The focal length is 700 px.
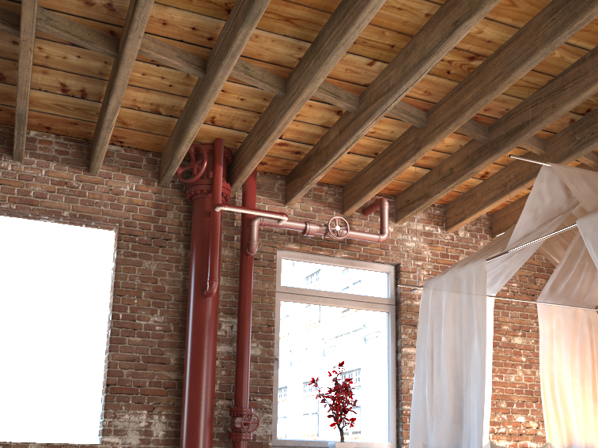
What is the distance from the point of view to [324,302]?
6.47m

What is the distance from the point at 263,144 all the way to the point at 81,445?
270cm

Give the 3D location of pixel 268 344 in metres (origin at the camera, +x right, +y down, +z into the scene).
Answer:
(-0.26, 1.05, 6.05)

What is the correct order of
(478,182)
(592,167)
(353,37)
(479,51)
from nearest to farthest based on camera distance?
(353,37) → (479,51) → (592,167) → (478,182)

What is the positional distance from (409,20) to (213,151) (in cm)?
211

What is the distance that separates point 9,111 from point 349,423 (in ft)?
12.2

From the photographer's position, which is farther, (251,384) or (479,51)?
(251,384)

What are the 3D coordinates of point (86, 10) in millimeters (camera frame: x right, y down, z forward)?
(-1308, -1296, 4467)

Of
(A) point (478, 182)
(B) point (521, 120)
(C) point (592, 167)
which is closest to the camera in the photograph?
(B) point (521, 120)

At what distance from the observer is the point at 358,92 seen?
532 cm

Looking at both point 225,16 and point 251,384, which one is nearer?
point 225,16

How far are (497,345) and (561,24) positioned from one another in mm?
3658

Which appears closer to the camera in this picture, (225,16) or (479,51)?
(225,16)

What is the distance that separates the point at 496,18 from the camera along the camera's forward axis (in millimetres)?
4556

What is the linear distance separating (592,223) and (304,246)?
3089mm

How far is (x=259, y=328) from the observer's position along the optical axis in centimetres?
606

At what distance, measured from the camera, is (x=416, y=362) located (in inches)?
199

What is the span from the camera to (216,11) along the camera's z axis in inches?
176

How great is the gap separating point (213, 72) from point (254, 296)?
2159 mm

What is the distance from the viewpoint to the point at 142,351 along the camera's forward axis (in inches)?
221

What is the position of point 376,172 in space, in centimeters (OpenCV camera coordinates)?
(68, -44, 620)

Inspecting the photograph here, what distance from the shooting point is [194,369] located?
17.8 feet

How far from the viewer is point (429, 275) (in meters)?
6.93
